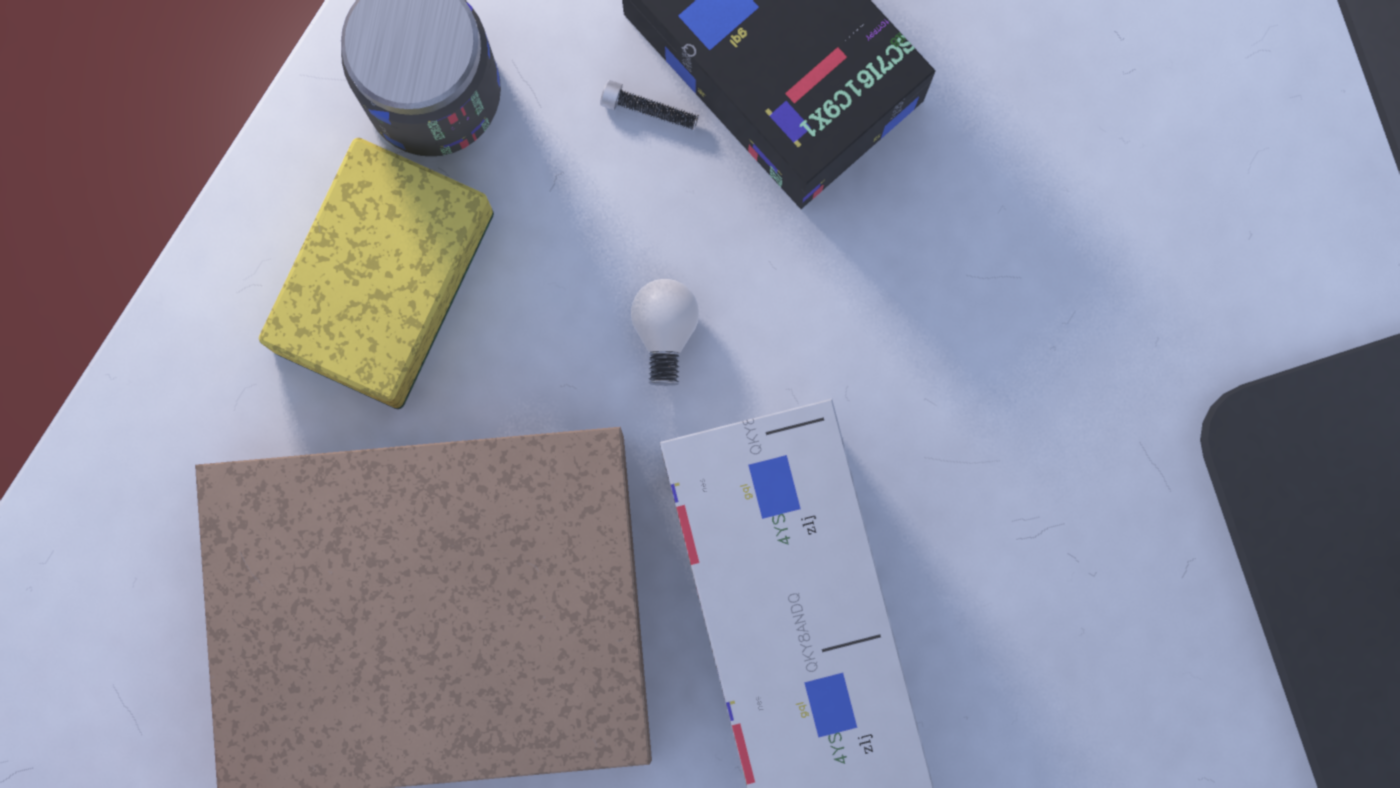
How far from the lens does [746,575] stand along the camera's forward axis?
1046 mm

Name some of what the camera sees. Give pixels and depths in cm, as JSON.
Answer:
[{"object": "bulb", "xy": [664, 325], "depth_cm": 110.1}, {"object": "jar", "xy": [421, 72], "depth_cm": 104.6}]

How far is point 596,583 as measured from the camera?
1067 millimetres

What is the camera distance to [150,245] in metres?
1.918

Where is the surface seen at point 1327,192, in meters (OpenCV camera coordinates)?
(0.284, -0.091, 1.136)

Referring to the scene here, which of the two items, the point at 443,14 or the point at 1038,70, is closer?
the point at 443,14

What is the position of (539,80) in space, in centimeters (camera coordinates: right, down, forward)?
(-7.3, -14.2, 114.2)

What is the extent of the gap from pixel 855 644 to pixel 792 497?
6.6 centimetres

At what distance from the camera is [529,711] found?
106.1 centimetres

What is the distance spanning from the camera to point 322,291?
109.3 centimetres

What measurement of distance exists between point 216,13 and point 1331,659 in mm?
1134

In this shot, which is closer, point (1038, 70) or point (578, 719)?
point (578, 719)

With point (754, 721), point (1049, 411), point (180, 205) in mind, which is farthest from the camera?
point (180, 205)

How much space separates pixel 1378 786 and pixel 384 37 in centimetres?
53.7

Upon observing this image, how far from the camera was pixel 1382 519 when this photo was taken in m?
1.110

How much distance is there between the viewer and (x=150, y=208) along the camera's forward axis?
1.921m

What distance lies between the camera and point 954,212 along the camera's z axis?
1.135 metres

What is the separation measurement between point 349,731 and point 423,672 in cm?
4.0
